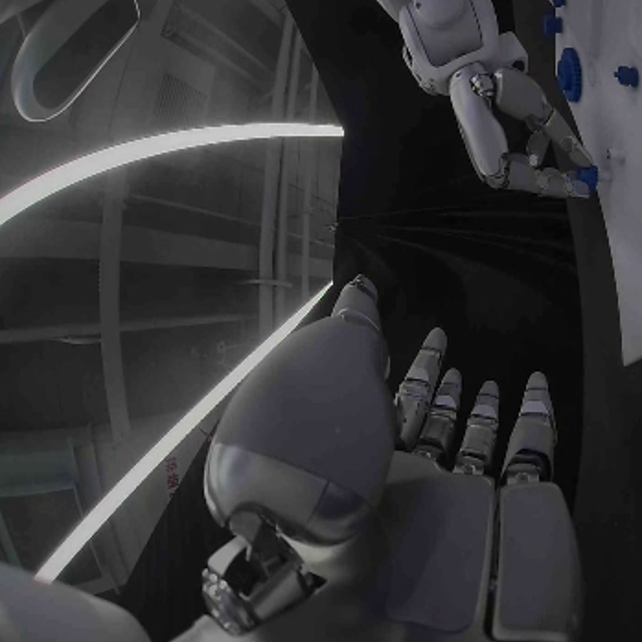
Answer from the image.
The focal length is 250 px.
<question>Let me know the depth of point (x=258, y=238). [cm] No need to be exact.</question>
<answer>245</answer>
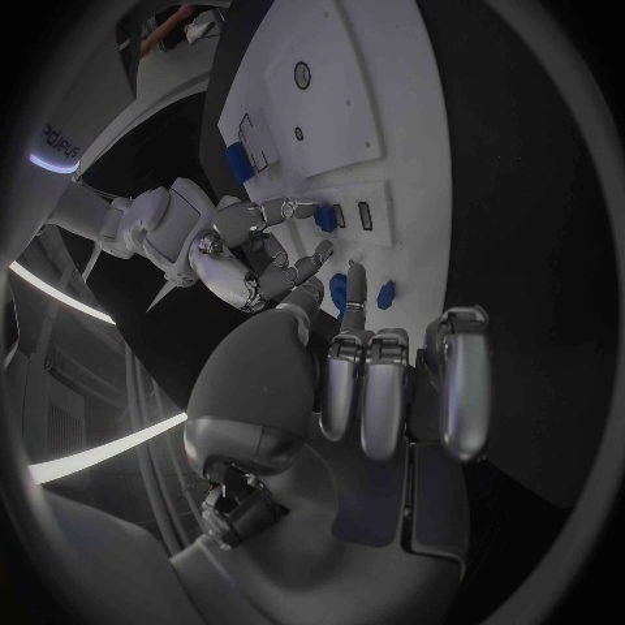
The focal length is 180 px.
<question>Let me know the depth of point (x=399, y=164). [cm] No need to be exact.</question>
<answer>10</answer>
